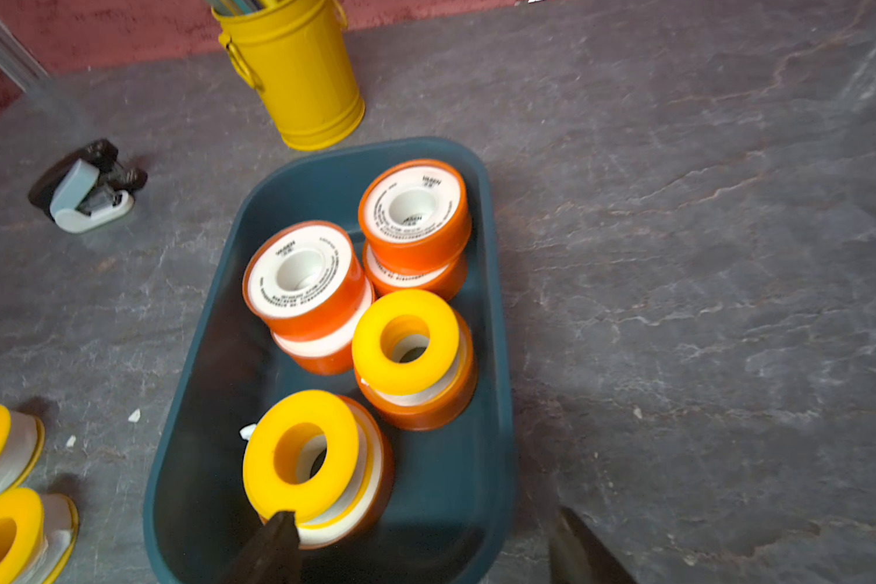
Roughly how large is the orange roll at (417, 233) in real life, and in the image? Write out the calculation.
Physical span: about 7.6 cm
Opposite edges: (406, 162), (423, 273)
Span in pixels = sqrt((423 - 406)^2 + (273 - 162)^2) = 112 px
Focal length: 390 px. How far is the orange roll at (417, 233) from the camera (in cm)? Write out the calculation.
Depth = focal length * physical span / span in pixels = 390 * 7.6 / 112 = 26.5 cm
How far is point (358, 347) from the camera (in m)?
0.209
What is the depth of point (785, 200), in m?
0.257
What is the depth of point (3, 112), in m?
0.640
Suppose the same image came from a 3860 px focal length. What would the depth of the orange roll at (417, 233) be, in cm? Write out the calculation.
Depth = focal length * physical span / span in pixels = 3860 * 7.6 / 112 = 261.9 cm
